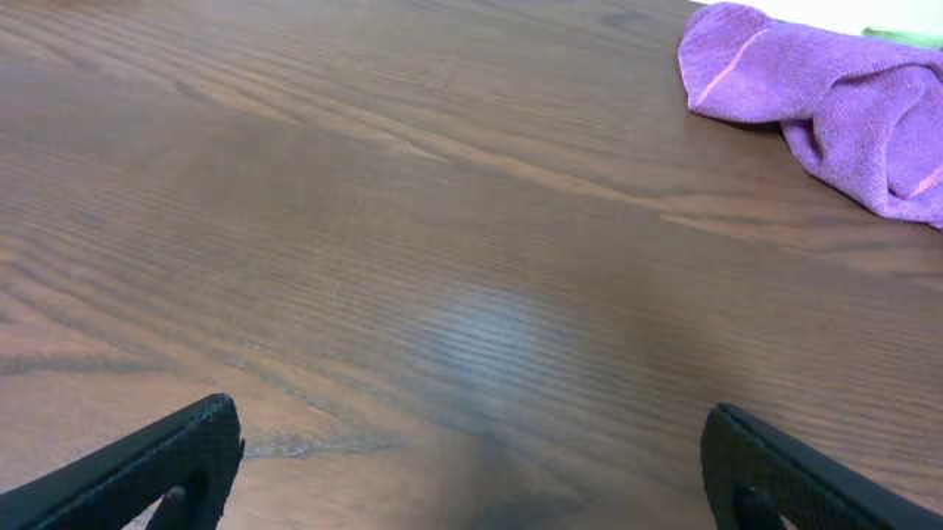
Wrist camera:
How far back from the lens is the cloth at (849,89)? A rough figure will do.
31 centimetres.
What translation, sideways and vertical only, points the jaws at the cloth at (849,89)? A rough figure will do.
Right: 25 centimetres, then up: 5 centimetres.
